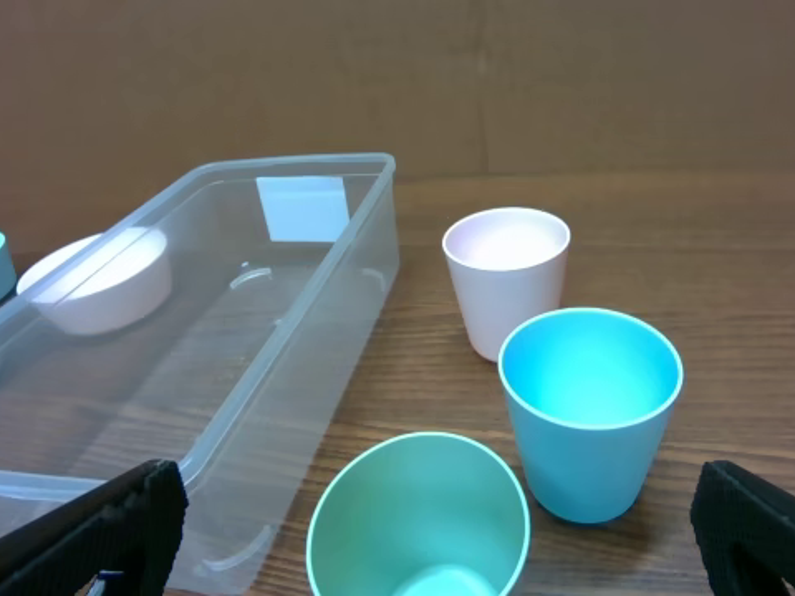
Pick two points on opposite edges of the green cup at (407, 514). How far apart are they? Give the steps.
Physical size ≈ 7.4 cm
Edge pixels: (315, 514), (527, 514)
Size in pixels = 527 − 315 = 212 px
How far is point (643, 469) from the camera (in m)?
0.237
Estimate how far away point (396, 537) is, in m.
0.226
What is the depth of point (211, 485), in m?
0.208
